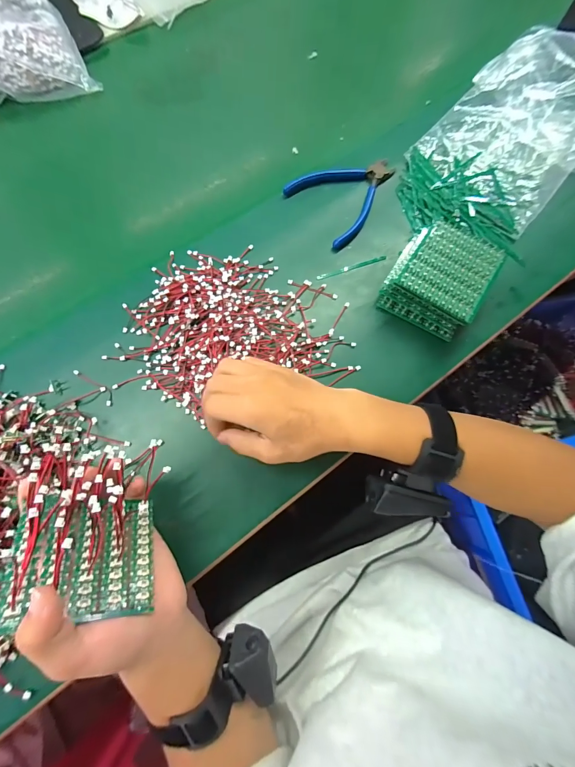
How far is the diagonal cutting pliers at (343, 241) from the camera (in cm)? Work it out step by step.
Edges: (283, 196), (394, 170)
Actual size parallel to the image plane ≈ 14.1 cm
Size in the image = sqrt((394 - 283)^2 + (196 - 170)^2) = 114 px
Focal length ≈ 340 px
Distance = focal length * actual size / size in the image = 340 * 14.1 / 114 = 42.1 cm
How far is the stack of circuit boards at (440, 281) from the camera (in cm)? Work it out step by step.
Edges: (465, 232), (414, 325)
Actual size parallel to the image plane ≈ 11.4 cm
Size in the image = sqrt((465 - 414)^2 + (325 - 232)^2) = 106 px
Distance = focal length * actual size / size in the image = 340 * 11.4 / 106 = 36.6 cm
